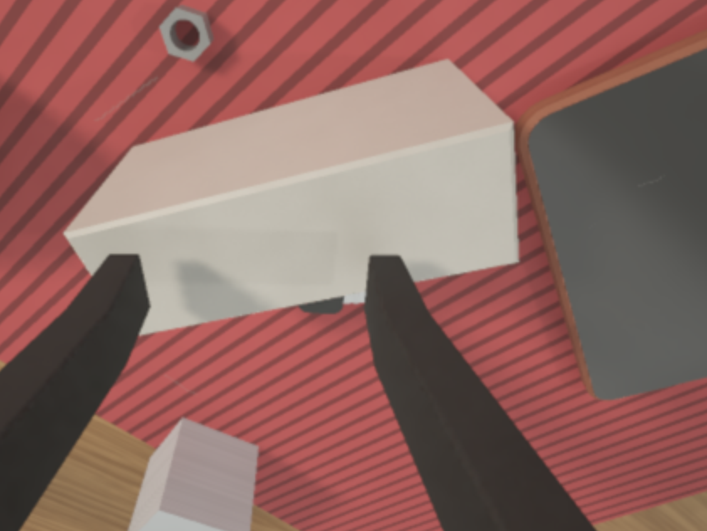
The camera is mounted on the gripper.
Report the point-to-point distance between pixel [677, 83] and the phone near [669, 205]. Approx. 43 mm
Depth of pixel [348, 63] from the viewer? Approx. 136 mm
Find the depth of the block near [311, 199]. Approx. 102 mm
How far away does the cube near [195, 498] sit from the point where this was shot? Approx. 218 mm
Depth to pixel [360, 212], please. Approx. 106 mm
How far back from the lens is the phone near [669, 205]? Approx. 169 mm
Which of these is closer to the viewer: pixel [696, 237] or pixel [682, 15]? Pixel [682, 15]
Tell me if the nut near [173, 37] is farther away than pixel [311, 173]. Yep
